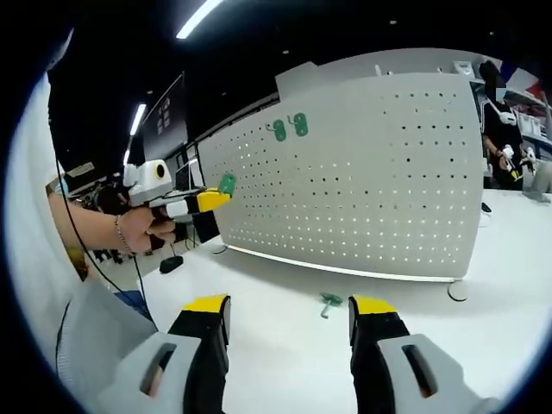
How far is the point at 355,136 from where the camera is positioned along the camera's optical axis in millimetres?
269

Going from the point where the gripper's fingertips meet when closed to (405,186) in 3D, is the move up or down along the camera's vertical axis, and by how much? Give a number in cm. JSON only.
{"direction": "up", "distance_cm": 9.6}

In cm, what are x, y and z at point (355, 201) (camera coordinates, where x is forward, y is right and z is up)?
(31.0, 12.3, 1.9)

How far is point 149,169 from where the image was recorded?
0.744ft

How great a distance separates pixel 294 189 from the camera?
1.235 feet

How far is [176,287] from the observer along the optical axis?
0.412 metres

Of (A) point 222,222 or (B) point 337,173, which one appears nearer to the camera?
(B) point 337,173

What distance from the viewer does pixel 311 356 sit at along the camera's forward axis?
0.198 metres

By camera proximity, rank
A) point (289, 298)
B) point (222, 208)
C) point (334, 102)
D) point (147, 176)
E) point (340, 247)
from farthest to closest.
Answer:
point (222, 208) → point (340, 247) → point (289, 298) → point (334, 102) → point (147, 176)

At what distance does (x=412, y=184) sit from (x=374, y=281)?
20.3 centimetres

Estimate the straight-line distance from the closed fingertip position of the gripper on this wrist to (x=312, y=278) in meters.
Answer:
0.275

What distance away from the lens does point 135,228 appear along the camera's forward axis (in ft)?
0.730

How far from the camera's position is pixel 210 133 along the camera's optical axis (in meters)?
4.349

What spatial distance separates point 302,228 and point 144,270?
2.949m

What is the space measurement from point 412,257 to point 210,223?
2370mm

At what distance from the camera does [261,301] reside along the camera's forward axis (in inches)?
13.27

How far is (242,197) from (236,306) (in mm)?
279

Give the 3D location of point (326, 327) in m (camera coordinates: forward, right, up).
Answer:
(0.246, 0.064, -0.185)

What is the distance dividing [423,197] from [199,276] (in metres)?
0.562

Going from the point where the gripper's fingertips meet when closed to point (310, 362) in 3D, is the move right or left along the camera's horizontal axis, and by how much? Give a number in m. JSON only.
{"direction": "right", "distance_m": 0.021}

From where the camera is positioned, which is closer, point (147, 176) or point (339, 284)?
point (147, 176)

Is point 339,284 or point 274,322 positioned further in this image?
point 339,284

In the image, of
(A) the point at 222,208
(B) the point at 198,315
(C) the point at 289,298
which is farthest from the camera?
(A) the point at 222,208

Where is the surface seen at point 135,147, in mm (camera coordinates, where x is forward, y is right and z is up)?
(3290, -3904, 1685)

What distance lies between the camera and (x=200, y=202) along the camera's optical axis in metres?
0.241

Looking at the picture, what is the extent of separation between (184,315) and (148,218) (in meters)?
0.235

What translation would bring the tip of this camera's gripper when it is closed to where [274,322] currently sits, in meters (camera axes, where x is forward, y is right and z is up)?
(0.151, -0.032, -0.138)
